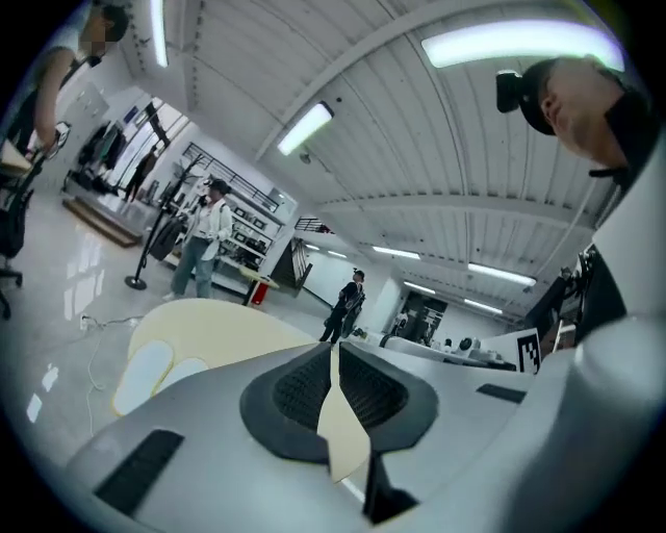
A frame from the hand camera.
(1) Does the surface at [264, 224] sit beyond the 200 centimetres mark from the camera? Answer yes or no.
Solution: yes
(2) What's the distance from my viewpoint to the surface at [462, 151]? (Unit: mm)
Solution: Looks like 1187 millimetres.
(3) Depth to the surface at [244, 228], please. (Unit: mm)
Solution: Estimated at 3072 millimetres.
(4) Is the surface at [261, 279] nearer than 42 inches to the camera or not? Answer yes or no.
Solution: no
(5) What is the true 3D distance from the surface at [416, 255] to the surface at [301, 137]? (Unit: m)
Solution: ~3.065 metres
